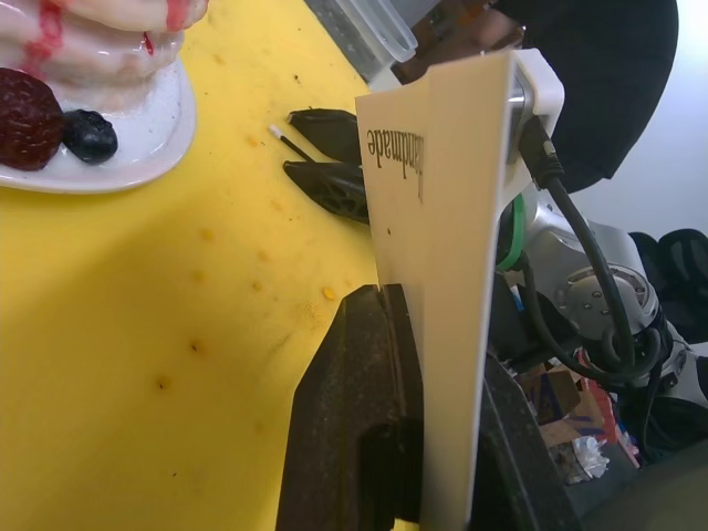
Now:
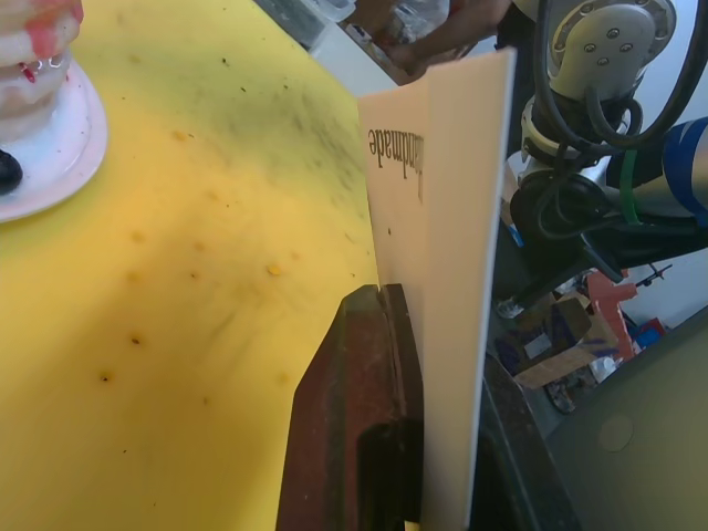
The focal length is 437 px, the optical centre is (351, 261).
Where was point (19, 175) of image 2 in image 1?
[114, 147]
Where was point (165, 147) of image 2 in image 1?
[239, 149]
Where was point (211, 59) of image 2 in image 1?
[285, 73]
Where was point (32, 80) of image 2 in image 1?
[151, 52]
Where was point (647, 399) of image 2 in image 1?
[702, 500]
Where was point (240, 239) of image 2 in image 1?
[300, 256]
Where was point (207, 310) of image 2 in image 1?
[265, 325]
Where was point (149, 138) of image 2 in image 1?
[226, 137]
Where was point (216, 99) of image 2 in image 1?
[287, 111]
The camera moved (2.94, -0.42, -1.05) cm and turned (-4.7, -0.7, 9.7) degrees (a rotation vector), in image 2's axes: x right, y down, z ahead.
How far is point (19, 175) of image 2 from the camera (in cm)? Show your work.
Same point in image 1: (114, 147)
Lens distortion: small
Corrected for the turn = (114, 147) rotated by (4.7, 0.7, -9.7) degrees = (97, 151)
Parallax in x = 97 - 19 = 78 px
Pixels from centre = 97 - 351 = -254 px
Depth = (focal length · move right - pixels from centre · move ahead) / parallax = (437 · 2.94 - (-254) · (-1.05)) / 78 = (1284.78 - 266.7) / 78 = 1018.08 / 78 = 13.1 cm
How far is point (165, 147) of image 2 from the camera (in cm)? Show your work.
Same point in image 1: (239, 149)
Lens distortion: small
Corrected for the turn = (239, 149) rotated by (4.7, 0.7, -9.7) degrees = (222, 131)
Parallax in x = 222 - 165 = 57 px
Pixels from centre = 222 - 351 = -129 px
Depth = (focal length · move right - pixels from centre · move ahead) / parallax = (437 · 2.94 - (-129) · (-1.05)) / 57 = (1284.78 - 135.45) / 57 = 1149.33 / 57 = 20.2 cm
